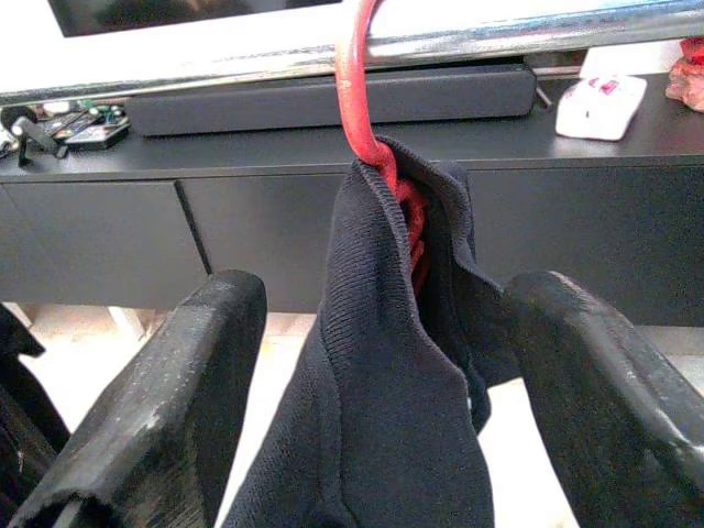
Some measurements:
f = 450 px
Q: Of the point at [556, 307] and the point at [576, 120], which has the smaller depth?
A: point at [556, 307]
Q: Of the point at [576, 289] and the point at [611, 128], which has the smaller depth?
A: point at [576, 289]
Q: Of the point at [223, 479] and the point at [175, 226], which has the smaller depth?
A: point at [223, 479]
